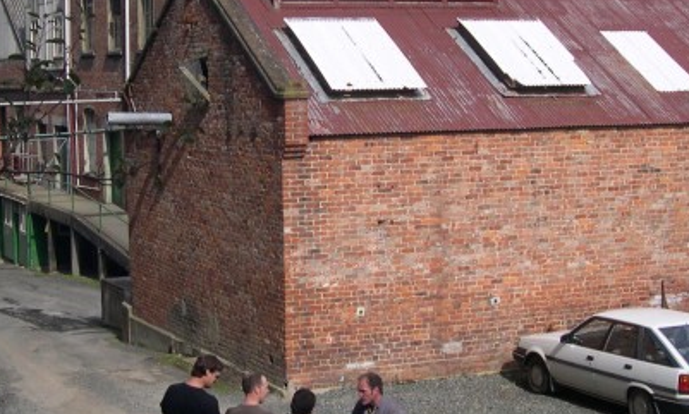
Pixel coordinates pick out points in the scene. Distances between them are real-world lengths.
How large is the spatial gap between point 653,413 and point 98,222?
65.6ft

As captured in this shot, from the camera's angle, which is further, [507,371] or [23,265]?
[23,265]

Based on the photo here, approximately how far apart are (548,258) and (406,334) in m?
2.52

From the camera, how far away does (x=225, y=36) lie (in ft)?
59.5

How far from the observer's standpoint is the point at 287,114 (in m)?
16.4

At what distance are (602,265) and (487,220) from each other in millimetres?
2090

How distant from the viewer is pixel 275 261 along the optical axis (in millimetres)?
16915

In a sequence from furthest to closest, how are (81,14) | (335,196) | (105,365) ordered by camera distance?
(81,14) → (105,365) → (335,196)

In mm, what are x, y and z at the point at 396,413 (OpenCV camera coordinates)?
(404, 1630, 10017)

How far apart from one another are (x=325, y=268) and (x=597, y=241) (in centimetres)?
439

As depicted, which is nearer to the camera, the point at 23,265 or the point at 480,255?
the point at 480,255

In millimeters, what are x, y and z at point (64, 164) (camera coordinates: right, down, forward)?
(-9056, -1381, 40024)

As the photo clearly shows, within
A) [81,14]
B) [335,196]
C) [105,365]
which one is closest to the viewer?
[335,196]

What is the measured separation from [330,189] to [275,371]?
2.60m

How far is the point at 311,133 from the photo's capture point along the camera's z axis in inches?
654

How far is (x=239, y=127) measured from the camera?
1776 cm

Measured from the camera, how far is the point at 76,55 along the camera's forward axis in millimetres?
39488

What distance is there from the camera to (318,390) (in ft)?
55.6

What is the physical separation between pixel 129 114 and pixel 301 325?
16.6 feet

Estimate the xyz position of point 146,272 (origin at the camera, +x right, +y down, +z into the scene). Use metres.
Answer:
(-3.45, 1.14, 21.73)

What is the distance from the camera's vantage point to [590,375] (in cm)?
1608

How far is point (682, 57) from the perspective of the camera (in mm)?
21334

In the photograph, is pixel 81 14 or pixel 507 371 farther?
pixel 81 14
